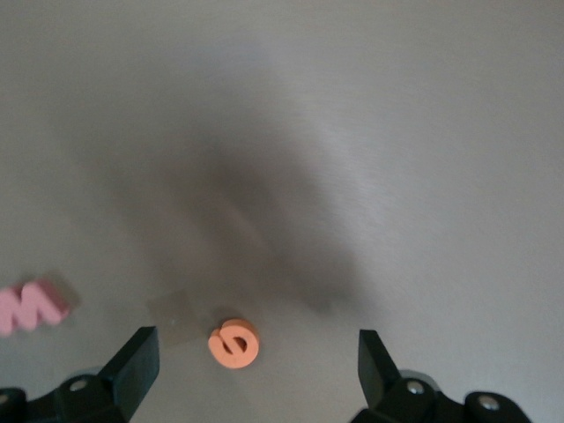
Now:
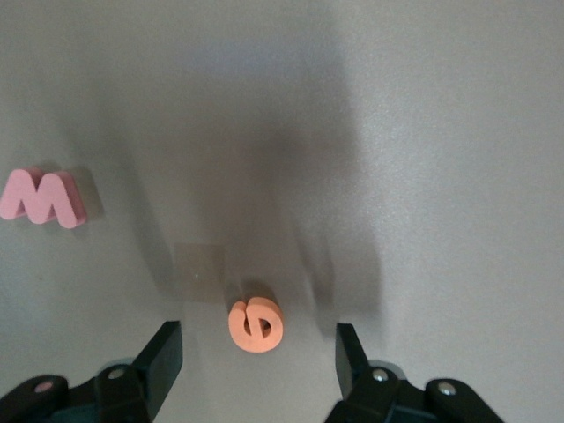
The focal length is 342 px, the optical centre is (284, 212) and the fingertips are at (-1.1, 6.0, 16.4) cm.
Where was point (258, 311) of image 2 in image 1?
[230, 332]
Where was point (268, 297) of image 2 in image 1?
[235, 317]
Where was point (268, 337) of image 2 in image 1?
[246, 350]
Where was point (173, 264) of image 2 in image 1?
[149, 320]
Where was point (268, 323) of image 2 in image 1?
[243, 339]
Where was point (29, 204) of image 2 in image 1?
[19, 314]
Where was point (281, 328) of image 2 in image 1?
[255, 339]
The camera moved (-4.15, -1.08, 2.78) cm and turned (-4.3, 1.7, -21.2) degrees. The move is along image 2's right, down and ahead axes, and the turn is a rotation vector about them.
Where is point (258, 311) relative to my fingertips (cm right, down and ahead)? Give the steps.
Same point in image 1: (230, 332)
Lens distortion: small
With the camera's turn undone = (230, 332) rotated by (4.3, -1.7, 21.2) degrees = (186, 276)
Disparity in x = 186 - 258 = -72 px
Pixels from centre = 186 - 284 = -98 px
Depth = (focal length * move right - pixels from centre * move ahead) / disparity = (342 * (-4.15) - (-98) * 2.78) / (-72) = (-1419.3 - (-272.44)) / (-72) = -1146.86 / (-72) = 15.9 cm
Right of the camera = (x - centre x) * depth / focal length = (258 - 284) * 15.9 / 342 = -1.2 cm
Down from the camera = (y - centre y) * depth / focal length = (311 - 212) * 15.9 / 342 = 4.6 cm
Offset = (right, down, depth) - fingertips = (-1.2, 4.6, 15.9) - (-1.1, 6.0, 16.4) = (-0.1, -1.4, -0.5) cm
Between the fingers? maybe
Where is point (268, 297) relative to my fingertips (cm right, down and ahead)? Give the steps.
Same point in image 1: (235, 317)
Lens distortion: small
With the camera's turn undone = (235, 317) rotated by (4.3, -1.7, 21.2) degrees = (196, 264)
Disparity in x = 196 - 268 = -72 px
Pixels from centre = 196 - 284 = -88 px
Depth = (focal length * move right - pixels from centre * move ahead) / disparity = (342 * (-4.15) - (-88) * 2.78) / (-72) = (-1419.3 - (-244.64)) / (-72) = -1174.66 / (-72) = 16.3 cm
Right of the camera = (x - centre x) * depth / focal length = (268 - 284) * 16.3 / 342 = -0.8 cm
Down from the camera = (y - centre y) * depth / focal length = (297 - 212) * 16.3 / 342 = 4.1 cm
Offset = (right, down, depth) - fingertips = (-0.8, 4.1, 16.3) - (-1.1, 6.0, 16.4) = (0.3, -1.9, -0.1) cm
Between the fingers? no
